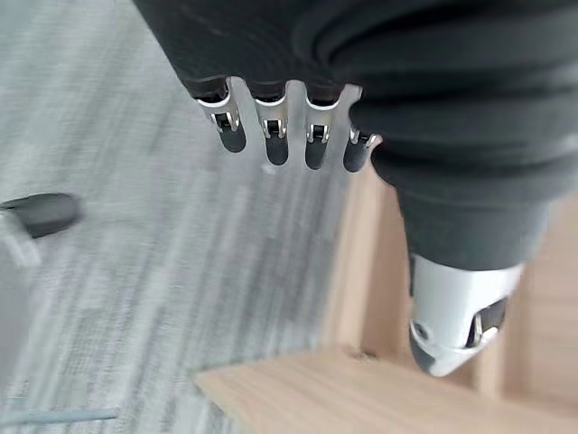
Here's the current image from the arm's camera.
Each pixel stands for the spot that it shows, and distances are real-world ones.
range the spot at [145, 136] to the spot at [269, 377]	0.552 metres.
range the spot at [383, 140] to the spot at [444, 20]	0.025 metres.
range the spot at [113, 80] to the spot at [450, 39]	0.669 metres.
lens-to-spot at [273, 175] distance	0.759 metres.
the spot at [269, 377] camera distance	0.593 metres.
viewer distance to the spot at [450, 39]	0.044 metres.
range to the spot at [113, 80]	0.537 metres.
